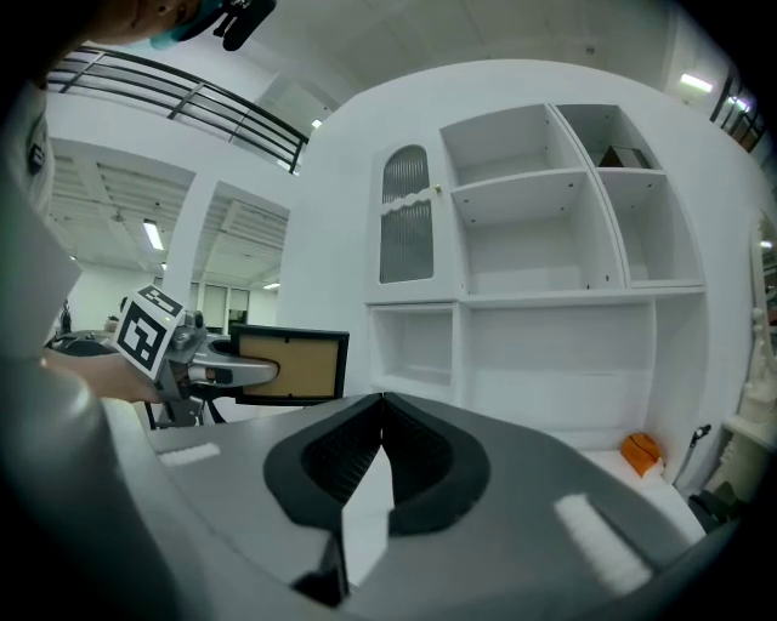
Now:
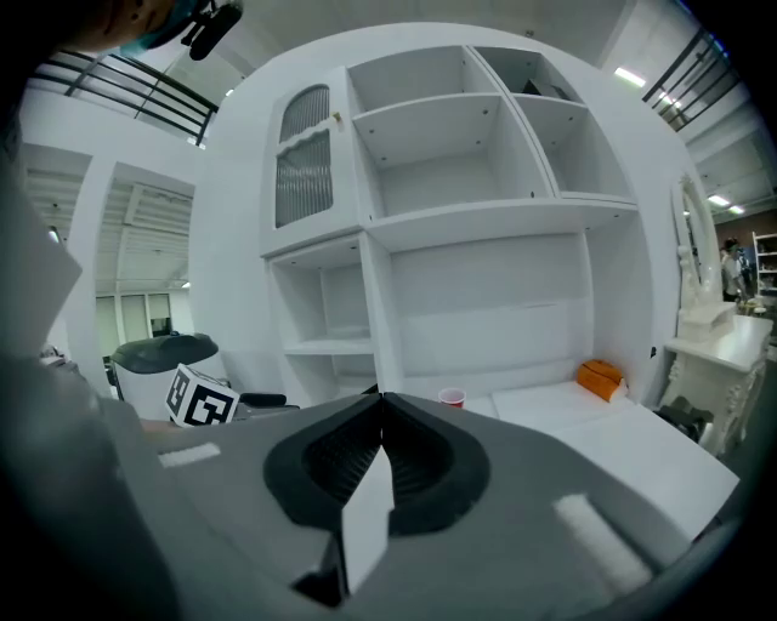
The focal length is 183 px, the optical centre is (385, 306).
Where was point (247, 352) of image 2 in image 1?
hidden
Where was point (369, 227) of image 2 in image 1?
[462, 300]
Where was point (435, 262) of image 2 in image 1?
[511, 322]
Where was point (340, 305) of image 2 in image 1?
[419, 346]
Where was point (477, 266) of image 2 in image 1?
[549, 331]
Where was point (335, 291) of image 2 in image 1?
[416, 333]
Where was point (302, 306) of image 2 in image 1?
[389, 344]
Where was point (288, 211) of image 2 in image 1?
[391, 269]
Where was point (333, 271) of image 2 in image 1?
[417, 315]
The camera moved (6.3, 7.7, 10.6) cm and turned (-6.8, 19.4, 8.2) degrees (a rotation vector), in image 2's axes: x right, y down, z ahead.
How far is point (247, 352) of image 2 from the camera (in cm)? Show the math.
Match in image 1: hidden, so can't triangulate
Estimated depth ~ 86.1 cm
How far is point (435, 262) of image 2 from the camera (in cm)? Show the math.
Match in image 1: (511, 322)
Lens distortion: too large to triangulate
Estimated depth ~ 57.3 cm
